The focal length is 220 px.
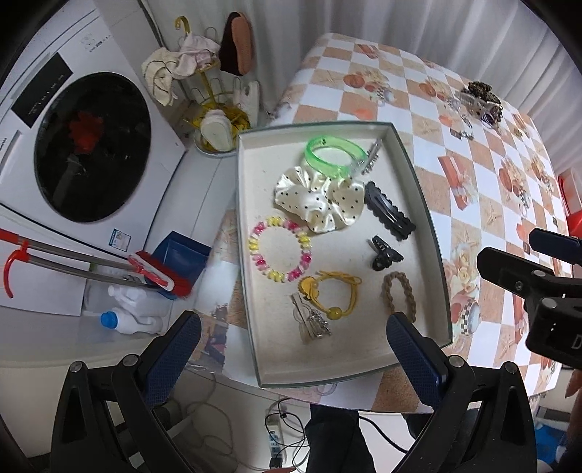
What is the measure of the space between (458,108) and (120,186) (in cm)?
100.3

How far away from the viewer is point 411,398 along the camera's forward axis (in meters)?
0.20

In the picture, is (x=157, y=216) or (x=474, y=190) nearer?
(x=474, y=190)

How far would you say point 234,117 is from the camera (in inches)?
34.26

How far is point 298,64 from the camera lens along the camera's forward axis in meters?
0.68

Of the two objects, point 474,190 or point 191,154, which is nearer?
point 474,190

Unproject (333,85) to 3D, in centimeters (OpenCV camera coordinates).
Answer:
(7.2, -29.0, 31.8)

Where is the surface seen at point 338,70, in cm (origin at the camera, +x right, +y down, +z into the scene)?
(8.8, -35.2, 33.3)

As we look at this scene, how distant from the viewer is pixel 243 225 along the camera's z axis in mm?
232

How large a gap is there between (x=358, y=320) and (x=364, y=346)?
0.03 m

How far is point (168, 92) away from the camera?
55.1 cm

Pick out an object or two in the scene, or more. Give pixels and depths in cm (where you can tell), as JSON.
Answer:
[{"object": "green bangle", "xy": [335, 155]}, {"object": "checkered counter", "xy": [473, 181], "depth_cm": 26.6}]

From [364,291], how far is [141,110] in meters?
0.89

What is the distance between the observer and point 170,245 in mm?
832

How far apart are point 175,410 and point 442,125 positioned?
4.079 ft

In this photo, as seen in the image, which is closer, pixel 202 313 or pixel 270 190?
pixel 202 313

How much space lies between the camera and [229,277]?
0.24 m

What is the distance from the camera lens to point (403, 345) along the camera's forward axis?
0.281 ft
